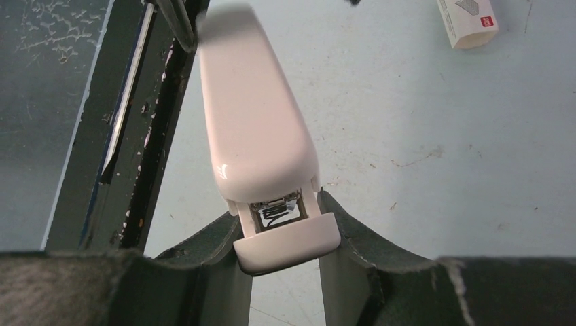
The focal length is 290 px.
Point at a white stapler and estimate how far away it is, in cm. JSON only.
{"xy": [263, 152], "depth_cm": 7.1}
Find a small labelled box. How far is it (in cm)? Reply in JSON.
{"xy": [469, 18], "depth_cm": 22.0}
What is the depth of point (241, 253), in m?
0.073
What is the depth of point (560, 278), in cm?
3.2
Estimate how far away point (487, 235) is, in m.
0.218
